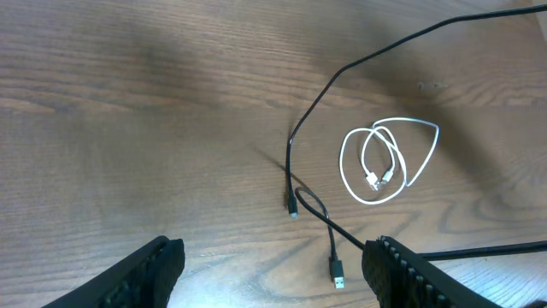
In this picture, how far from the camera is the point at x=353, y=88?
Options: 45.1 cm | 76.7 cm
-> 45.1 cm
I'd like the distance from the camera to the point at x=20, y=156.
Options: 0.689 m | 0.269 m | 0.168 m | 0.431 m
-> 0.269 m
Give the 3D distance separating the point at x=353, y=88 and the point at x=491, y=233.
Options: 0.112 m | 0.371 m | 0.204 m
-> 0.371 m
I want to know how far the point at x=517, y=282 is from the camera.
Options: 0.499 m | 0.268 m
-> 0.499 m
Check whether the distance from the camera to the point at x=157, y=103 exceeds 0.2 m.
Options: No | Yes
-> Yes
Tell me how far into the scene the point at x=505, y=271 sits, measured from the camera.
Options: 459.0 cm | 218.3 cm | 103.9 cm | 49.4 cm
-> 49.4 cm
